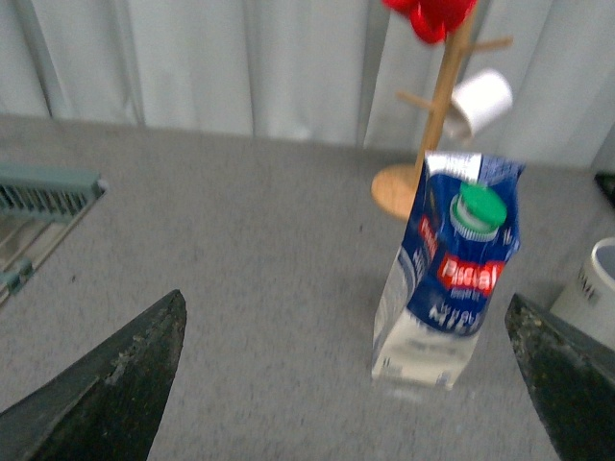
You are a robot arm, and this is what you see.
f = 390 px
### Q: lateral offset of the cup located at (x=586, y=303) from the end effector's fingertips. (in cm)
right 24.7 centimeters

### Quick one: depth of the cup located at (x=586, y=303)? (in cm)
34.9 centimeters

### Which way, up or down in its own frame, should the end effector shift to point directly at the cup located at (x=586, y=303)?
down

